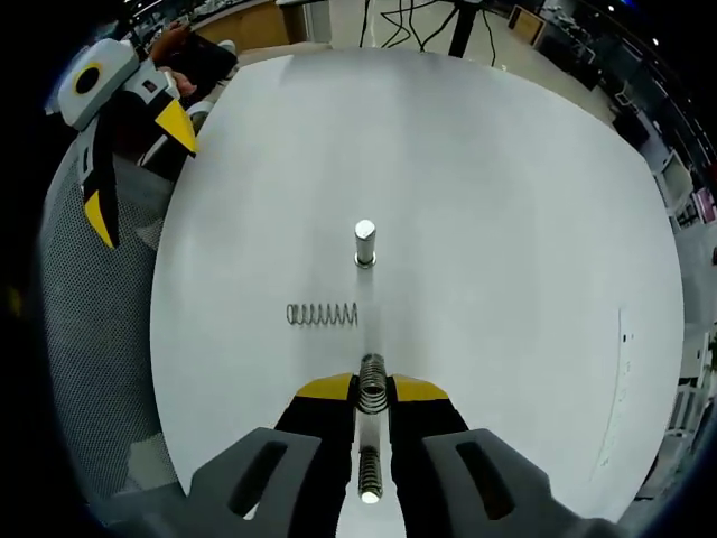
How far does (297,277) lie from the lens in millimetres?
182

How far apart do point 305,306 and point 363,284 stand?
48 millimetres

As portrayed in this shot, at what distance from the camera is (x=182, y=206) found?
0.20m

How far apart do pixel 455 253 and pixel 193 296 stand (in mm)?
239

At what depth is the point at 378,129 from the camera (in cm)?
21.6

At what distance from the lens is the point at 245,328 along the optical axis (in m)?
0.17

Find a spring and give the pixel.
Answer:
(372, 387)

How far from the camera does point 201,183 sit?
20.4 centimetres

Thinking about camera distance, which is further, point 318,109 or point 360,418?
point 318,109

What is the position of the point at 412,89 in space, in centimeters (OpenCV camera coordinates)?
(5.9, -24.0, 23.6)

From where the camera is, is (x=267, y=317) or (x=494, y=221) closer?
(x=267, y=317)

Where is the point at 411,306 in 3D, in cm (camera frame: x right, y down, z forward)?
(3.4, 2.5, 17.8)

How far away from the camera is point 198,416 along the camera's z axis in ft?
0.50

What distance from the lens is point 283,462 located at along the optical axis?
0.147 ft

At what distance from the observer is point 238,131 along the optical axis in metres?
0.22

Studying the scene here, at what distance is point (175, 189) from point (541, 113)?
0.55m

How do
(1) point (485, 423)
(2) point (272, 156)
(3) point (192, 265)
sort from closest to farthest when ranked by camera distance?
(1) point (485, 423) < (3) point (192, 265) < (2) point (272, 156)

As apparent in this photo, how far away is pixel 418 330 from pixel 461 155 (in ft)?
0.59
